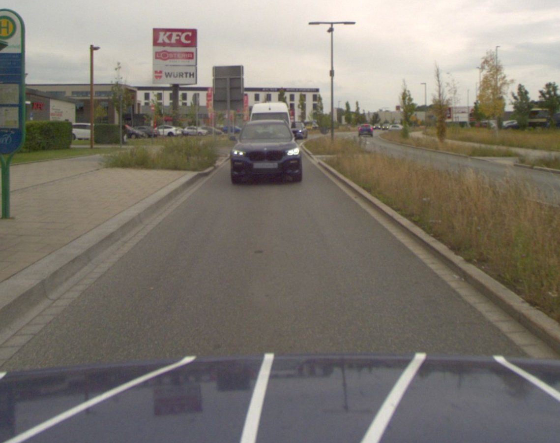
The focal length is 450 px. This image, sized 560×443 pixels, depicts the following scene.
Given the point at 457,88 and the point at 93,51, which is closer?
the point at 93,51

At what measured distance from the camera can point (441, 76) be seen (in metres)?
27.5

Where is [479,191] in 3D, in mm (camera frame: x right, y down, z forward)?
(3693, -594, 8470)

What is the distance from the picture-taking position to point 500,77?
1367 inches

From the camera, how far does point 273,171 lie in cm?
1108

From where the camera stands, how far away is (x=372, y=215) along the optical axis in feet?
26.7

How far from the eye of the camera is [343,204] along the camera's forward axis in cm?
927

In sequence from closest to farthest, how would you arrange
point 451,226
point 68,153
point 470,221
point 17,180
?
point 451,226 → point 470,221 → point 17,180 → point 68,153

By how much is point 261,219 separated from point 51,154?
15714 millimetres

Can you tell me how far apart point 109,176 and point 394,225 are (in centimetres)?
854

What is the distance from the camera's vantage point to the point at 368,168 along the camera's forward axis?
12472 millimetres

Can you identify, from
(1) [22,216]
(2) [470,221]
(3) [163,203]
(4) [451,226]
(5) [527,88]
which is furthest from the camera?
(5) [527,88]

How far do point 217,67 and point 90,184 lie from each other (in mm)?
25596

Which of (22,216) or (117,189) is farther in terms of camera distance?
(117,189)

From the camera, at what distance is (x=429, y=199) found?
8.43 m

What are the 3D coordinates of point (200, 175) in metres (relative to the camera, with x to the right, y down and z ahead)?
(-2.50, -1.45, 13.85)

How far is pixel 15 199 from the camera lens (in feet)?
28.3

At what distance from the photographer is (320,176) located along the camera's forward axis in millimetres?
13669

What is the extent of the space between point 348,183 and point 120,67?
89.0 feet

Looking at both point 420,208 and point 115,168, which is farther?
point 115,168

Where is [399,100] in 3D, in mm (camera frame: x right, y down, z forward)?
(10502, -10618, 38313)

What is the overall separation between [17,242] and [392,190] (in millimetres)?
6189

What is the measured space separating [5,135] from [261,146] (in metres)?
13.3
